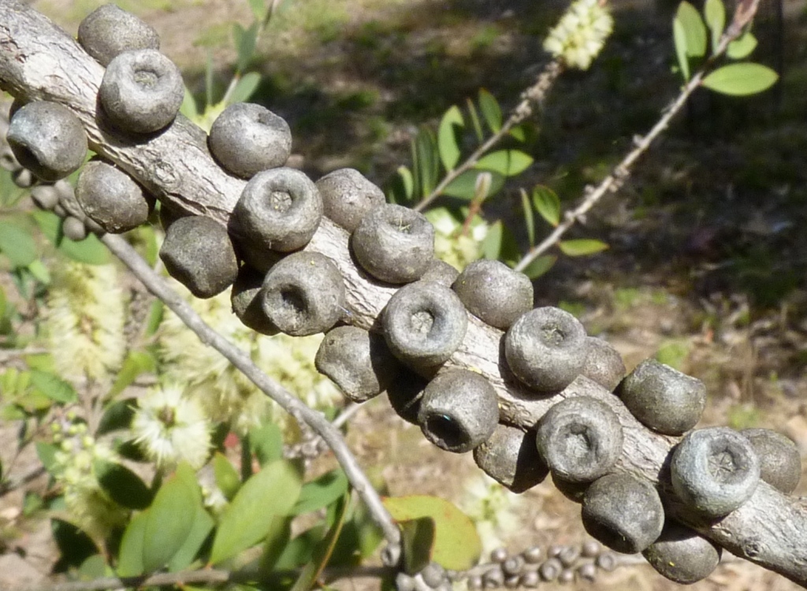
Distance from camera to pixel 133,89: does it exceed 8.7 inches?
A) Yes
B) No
B)
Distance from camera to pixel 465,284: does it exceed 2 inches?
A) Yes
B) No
A)
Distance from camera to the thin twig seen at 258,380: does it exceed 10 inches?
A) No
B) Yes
A)
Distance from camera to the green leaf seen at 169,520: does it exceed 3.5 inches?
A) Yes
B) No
A)
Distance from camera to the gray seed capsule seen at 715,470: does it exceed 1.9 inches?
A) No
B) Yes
B)
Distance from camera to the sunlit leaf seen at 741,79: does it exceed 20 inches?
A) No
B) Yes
A)
